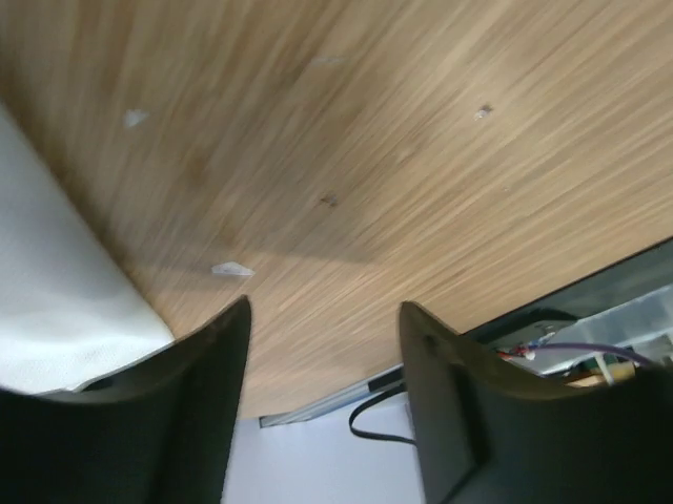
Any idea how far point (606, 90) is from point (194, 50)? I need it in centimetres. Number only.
9.8

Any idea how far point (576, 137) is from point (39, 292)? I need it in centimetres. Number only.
16.6

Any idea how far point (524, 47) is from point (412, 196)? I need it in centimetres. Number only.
5.1

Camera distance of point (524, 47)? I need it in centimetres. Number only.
8.5

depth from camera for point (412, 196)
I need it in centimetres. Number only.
12.6

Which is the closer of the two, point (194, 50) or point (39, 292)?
point (194, 50)

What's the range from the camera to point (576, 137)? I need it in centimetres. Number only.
11.8

